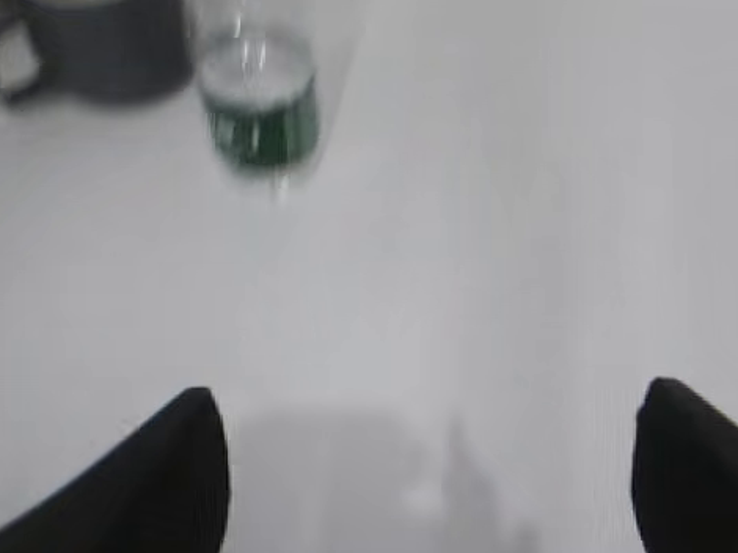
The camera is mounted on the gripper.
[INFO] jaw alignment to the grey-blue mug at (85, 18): left 0.163 m and up 0.036 m
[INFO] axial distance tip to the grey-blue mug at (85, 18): 0.298 m
